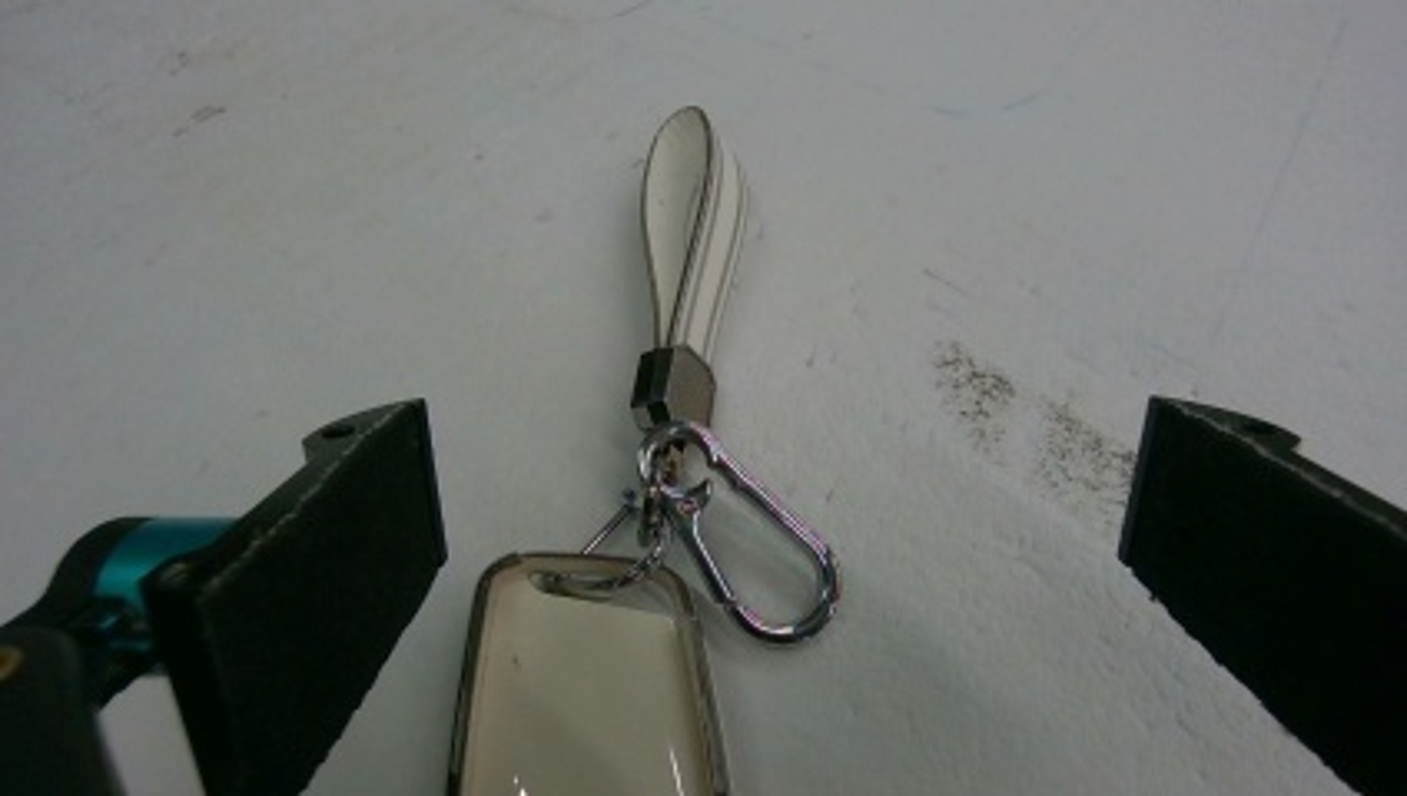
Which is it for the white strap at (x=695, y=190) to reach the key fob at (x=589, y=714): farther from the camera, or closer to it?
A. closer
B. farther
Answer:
A
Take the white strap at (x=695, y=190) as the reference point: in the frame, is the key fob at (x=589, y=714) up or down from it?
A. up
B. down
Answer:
B
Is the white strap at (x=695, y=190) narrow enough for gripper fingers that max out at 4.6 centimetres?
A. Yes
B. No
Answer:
A
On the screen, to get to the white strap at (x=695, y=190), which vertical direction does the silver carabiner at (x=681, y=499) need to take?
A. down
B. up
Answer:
B
